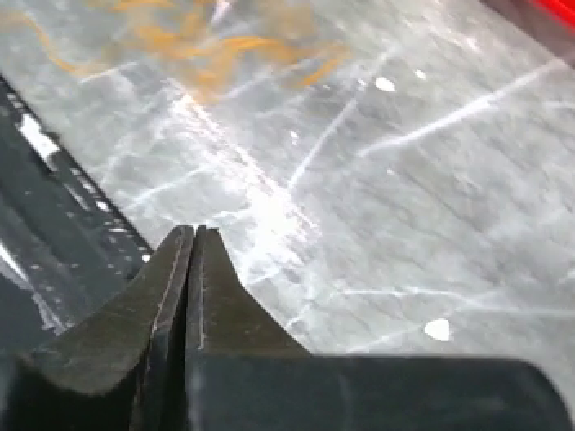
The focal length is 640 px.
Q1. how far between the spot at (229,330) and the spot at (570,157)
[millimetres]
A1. 217 millimetres

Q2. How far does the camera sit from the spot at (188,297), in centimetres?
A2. 10 centimetres

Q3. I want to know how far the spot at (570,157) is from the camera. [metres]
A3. 0.26 metres

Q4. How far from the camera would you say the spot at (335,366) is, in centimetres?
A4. 3 centimetres

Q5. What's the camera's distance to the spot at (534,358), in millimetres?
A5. 270 millimetres

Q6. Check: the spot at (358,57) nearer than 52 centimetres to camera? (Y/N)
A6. Y

